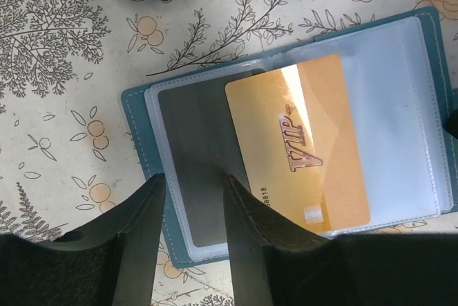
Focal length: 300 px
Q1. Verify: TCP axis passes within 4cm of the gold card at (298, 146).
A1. No

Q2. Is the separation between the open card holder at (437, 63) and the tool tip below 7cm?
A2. No

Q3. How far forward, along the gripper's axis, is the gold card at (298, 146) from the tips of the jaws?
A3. In the pointing direction, the distance still to close between the jaws and the gold card at (298, 146) is 1.0cm.

